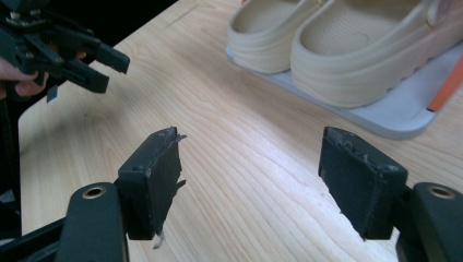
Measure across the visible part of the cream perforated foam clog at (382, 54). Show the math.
True span ≈ 13.0 cm
Edge pixels: (292, 54), (440, 54)
Span in pixels = 440 − 292 = 148 px
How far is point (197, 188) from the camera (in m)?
0.224
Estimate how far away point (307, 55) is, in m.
0.188
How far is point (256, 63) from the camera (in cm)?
25.1
